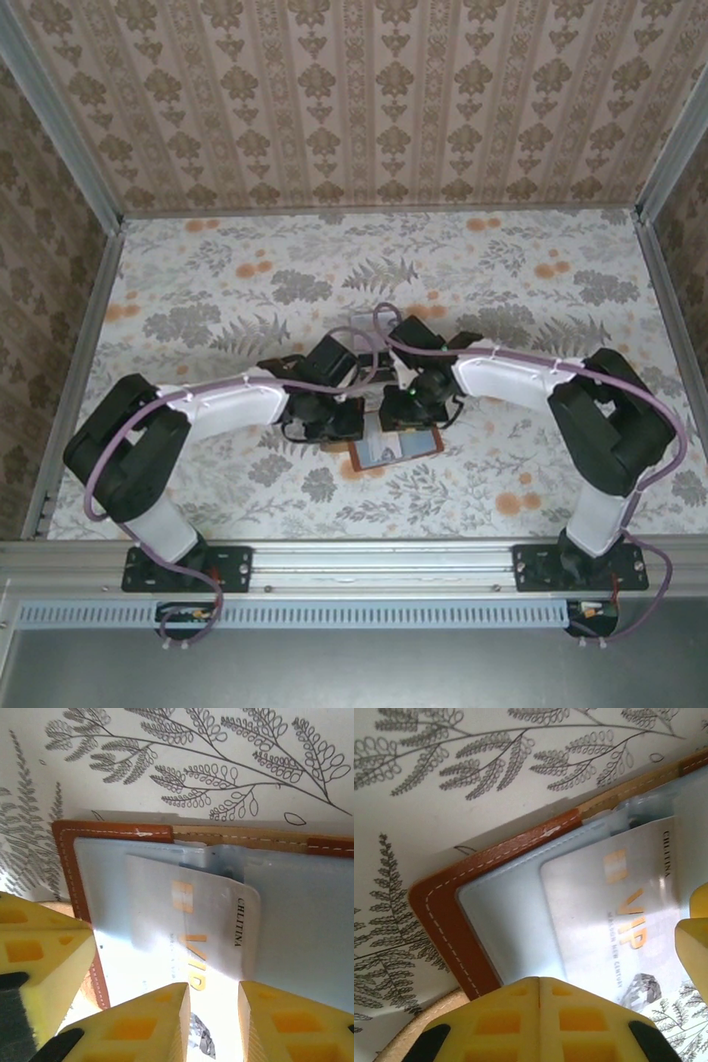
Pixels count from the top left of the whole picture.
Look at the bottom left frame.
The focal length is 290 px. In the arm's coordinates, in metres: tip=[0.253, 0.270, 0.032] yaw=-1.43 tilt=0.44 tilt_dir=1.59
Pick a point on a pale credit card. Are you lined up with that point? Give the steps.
Pale credit card: pixel (194, 922)
Going straight down, the gripper lands at: (228, 972)
Offset right in the picture: about -0.013 m
Offset up in the picture: about 0.018 m
Picture right, in the arm's axes = (cos(yaw), sin(yaw)) = (cos(-1.43), sin(-1.43)) = (0.140, -0.990)
Picture up, in the arm's axes = (-sin(yaw), cos(yaw)) = (0.990, 0.140)
Move = offset right * picture right + offset up * picture up = -0.013 * (0.140, -0.990) + 0.018 * (0.990, 0.140) = (0.016, 0.015) m
New position = tip + move = (0.253, 0.270) + (0.016, 0.015) = (0.269, 0.285) m
Distance to move = sqrt(0.016^2 + 0.015^2) = 0.022 m
Lined up (within 0.02 m)? 0.022 >= 0.02, so no
